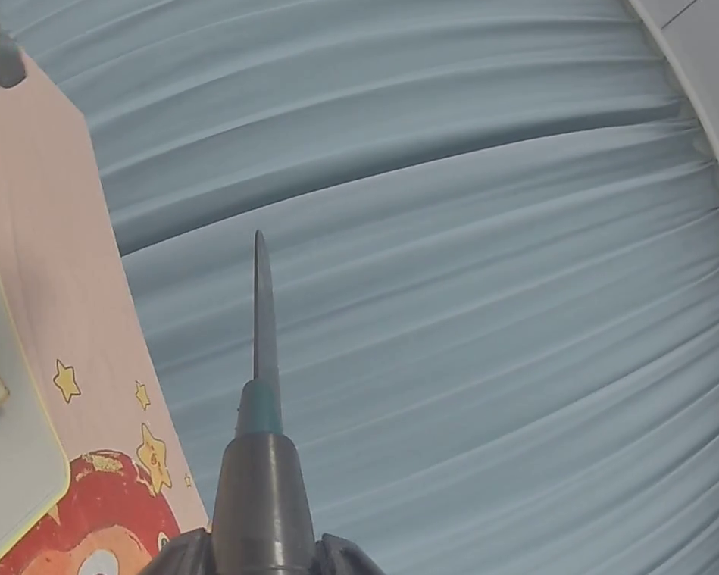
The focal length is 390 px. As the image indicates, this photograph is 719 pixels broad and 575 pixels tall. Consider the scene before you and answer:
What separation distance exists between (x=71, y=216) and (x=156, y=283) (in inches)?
24.09

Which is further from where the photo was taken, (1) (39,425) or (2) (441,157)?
(2) (441,157)

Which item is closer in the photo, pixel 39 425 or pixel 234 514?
pixel 234 514

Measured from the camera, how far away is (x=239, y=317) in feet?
3.216

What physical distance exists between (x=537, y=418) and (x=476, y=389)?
22.3 cm

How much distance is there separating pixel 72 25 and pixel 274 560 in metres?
1.669

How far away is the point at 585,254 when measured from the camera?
3.999 feet

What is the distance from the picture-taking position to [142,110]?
101.3 centimetres

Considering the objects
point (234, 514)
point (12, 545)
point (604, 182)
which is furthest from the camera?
point (604, 182)

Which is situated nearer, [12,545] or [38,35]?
[12,545]

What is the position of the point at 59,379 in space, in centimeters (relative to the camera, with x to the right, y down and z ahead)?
(-23.8, 7.1, 25.2)

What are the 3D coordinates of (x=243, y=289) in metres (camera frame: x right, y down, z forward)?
(-0.294, 0.003, 0.982)

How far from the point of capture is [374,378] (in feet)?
3.404

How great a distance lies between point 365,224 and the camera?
3.566 feet

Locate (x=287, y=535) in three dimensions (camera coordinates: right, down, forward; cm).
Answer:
(-1.2, 4.8, 6.7)

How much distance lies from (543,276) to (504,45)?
78.9 cm

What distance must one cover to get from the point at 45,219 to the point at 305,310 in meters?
0.754

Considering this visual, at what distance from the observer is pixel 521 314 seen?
45.08 inches

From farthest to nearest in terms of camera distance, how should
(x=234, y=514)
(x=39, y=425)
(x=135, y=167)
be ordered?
(x=135, y=167) > (x=39, y=425) > (x=234, y=514)

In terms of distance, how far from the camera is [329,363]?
3.350ft

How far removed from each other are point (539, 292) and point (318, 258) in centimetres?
66.1

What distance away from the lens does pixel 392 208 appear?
3.605 ft

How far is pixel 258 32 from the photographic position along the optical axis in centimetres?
111.7
